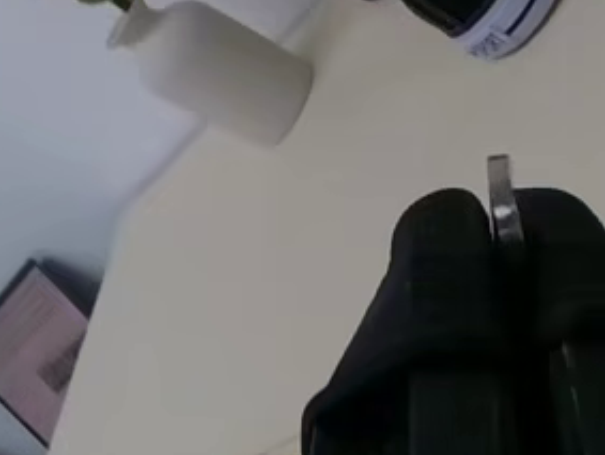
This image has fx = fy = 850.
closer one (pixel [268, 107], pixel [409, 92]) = pixel [409, 92]
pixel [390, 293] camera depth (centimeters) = 7.6
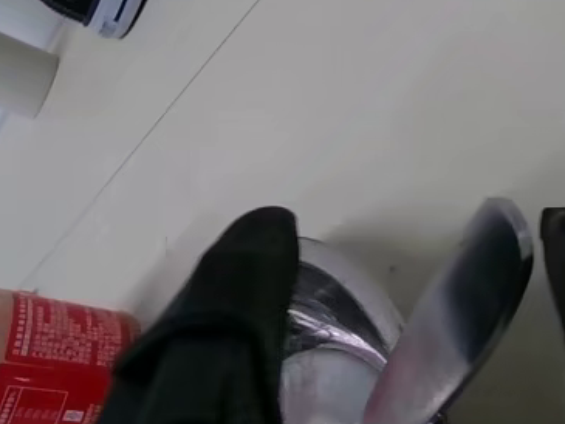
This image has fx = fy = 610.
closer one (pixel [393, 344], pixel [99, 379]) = pixel [393, 344]
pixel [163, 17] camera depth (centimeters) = 41.7
